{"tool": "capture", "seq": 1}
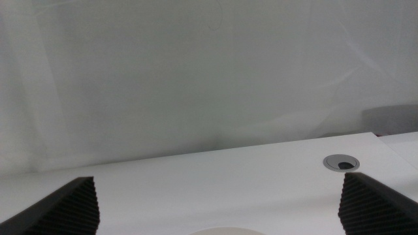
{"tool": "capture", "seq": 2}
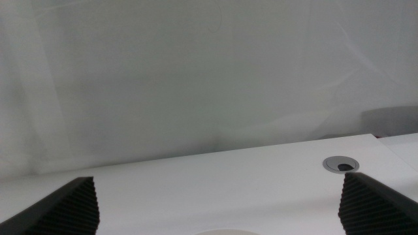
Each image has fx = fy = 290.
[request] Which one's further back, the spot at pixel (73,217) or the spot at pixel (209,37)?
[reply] The spot at pixel (209,37).
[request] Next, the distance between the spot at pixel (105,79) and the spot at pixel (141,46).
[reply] 9.2cm.
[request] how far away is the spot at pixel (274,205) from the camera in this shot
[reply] 43.3cm.
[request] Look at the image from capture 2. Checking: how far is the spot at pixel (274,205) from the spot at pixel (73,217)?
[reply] 37.4cm.
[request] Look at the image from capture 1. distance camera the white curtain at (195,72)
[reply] 56.3cm.
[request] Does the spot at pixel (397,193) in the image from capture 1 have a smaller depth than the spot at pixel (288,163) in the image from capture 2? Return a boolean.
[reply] True
